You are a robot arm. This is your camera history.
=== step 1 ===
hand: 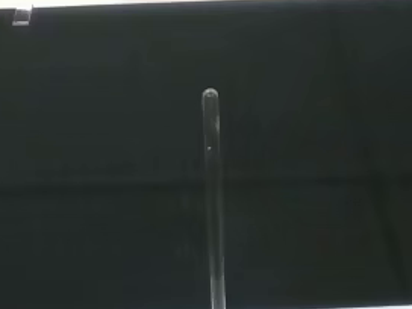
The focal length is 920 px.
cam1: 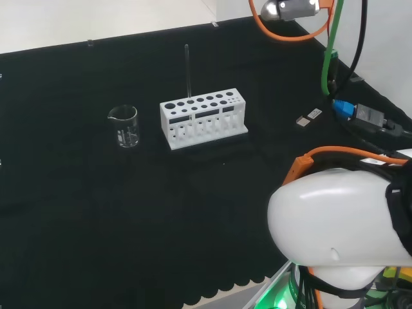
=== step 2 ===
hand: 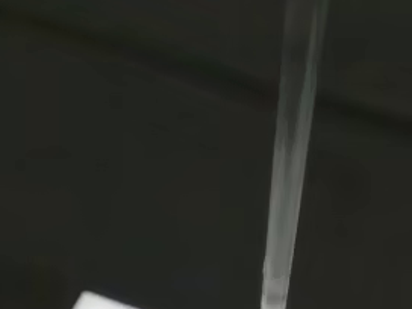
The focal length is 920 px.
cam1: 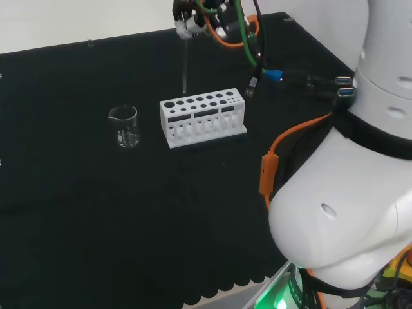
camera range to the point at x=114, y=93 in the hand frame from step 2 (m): 0.537
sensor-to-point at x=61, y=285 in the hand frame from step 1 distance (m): 0.711
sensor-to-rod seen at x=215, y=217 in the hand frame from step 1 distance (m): 0.507
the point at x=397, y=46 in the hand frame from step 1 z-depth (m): 0.990
